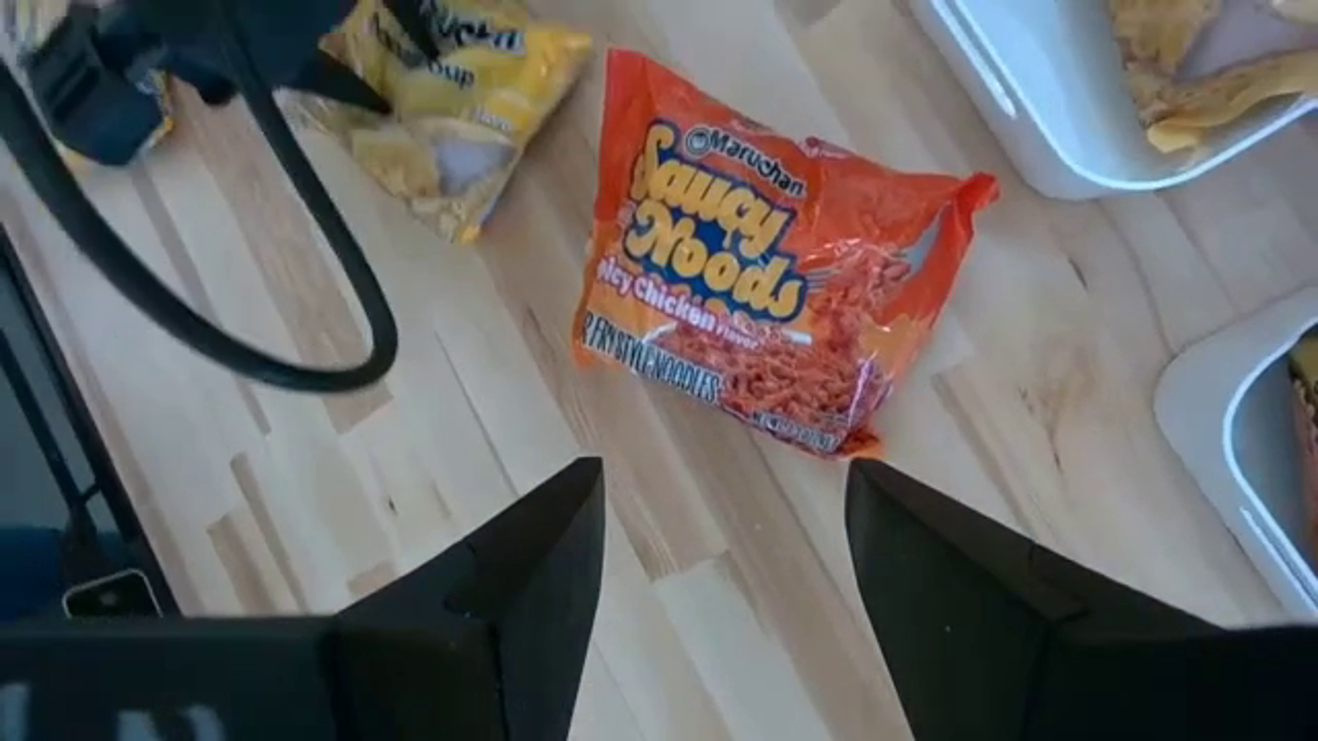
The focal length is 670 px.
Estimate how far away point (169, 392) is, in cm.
41.5
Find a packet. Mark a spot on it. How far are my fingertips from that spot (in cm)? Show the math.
Where the fingertips would meet: at (734, 486), depth ≈ 10.9 cm
Packet: at (779, 250), depth ≈ 23.1 cm
Ahead = object depth - fingertip depth = 23.1 - 10.9 = 12.2 cm
Right of the fingertips ≈ 2.8 cm
Down from the fingertips ≈ -6.1 cm
Total distance = √(ahead² + right² + down²) = √(12.2² + 2.8² + (-6.1)²) = 13.9 cm
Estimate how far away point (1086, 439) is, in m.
0.25
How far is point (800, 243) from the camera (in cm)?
23.0
